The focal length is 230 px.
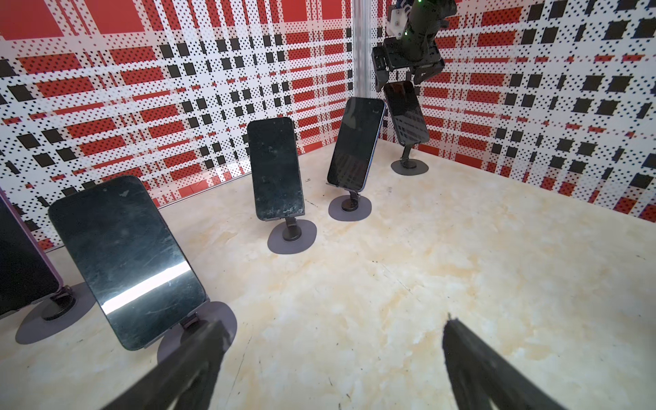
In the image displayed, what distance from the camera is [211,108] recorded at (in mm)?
557

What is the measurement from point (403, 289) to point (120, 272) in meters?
0.299

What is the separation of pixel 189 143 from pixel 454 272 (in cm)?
60.8

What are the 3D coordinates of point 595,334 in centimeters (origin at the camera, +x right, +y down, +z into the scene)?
(26.6, 12.5, 23.4)

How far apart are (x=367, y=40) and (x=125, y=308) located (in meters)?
0.783

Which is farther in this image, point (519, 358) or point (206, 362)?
point (519, 358)

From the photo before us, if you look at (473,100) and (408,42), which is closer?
(408,42)

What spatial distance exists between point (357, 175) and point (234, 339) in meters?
0.272

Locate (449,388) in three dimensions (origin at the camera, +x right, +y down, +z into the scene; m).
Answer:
(0.105, 0.157, 0.209)

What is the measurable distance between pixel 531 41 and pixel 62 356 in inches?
32.50

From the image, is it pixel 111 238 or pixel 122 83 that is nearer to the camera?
pixel 111 238

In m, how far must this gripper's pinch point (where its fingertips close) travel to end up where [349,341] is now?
0.181

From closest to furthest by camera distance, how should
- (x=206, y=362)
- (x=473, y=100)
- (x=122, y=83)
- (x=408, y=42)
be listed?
1. (x=206, y=362)
2. (x=408, y=42)
3. (x=122, y=83)
4. (x=473, y=100)

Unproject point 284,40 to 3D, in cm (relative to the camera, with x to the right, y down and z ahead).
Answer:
(-12.4, -38.9, 59.2)

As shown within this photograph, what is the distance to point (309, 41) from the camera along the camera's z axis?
24.81 inches

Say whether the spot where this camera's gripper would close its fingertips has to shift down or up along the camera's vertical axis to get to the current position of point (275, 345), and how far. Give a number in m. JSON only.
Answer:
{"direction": "down", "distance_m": 0.096}

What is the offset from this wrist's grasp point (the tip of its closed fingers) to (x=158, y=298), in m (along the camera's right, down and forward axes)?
(-0.163, 0.033, 0.122)

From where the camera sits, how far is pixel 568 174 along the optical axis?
1.492ft

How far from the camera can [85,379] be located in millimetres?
244

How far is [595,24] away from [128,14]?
786 millimetres

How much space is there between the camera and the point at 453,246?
344 mm

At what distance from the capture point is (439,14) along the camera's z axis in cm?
36.0

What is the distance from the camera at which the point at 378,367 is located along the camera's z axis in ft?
0.748

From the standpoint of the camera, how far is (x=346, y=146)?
0.398 meters

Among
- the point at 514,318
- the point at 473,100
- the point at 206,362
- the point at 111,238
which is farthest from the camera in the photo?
the point at 473,100

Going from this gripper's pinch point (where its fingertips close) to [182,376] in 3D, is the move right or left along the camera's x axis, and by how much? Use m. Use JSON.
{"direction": "left", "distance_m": 0.045}

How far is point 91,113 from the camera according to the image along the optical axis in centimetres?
43.6
